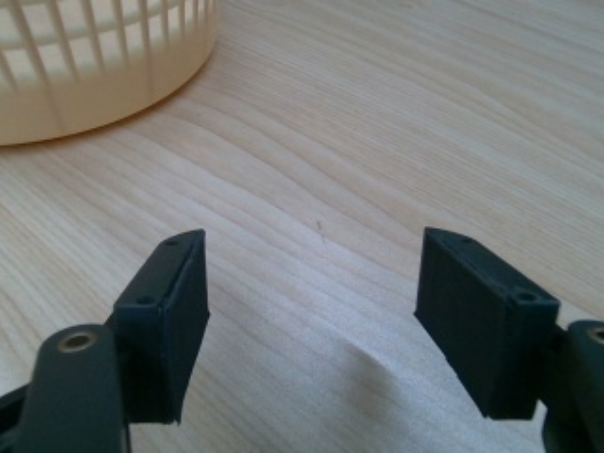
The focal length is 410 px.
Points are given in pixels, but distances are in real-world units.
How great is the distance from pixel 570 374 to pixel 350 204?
0.099 m

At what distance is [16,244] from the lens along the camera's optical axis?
4.97 inches

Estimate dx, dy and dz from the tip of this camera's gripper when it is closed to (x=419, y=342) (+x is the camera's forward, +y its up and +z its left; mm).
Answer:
(13, -29, -34)

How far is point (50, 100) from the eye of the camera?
0.137 meters

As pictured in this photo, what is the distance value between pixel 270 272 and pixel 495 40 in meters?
0.217

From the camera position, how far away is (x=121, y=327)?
0.063 m

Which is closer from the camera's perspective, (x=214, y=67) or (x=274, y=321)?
(x=274, y=321)

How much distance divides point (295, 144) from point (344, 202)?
3.5 centimetres

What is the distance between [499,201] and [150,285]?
0.146 meters

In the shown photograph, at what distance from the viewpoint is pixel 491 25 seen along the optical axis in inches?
10.47

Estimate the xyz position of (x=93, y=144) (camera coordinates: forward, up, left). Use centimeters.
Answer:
(15.7, 3.3, 8.3)

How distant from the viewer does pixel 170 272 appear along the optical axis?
2.88 inches

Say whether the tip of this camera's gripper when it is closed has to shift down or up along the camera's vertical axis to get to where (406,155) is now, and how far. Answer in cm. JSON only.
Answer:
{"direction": "up", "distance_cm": 3.7}

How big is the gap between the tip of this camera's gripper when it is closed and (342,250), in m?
0.033

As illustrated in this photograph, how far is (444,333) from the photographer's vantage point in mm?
90

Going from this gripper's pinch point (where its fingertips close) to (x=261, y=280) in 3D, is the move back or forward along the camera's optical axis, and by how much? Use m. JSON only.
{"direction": "forward", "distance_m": 0.019}

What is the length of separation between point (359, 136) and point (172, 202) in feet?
0.282

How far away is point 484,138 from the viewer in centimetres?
19.2

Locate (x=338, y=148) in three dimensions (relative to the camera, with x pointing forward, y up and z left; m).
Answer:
(0.175, 0.033, -0.015)

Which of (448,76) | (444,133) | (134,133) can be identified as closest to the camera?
(134,133)

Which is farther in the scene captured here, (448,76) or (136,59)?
(448,76)

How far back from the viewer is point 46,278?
0.396 feet

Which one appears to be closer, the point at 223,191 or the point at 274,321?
the point at 274,321

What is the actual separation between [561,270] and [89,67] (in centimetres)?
18.1

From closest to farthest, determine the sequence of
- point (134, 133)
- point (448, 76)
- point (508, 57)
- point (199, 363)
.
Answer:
point (199, 363) → point (134, 133) → point (448, 76) → point (508, 57)

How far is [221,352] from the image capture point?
0.116 metres

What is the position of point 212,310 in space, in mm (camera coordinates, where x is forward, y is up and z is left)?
(123, -25, 27)
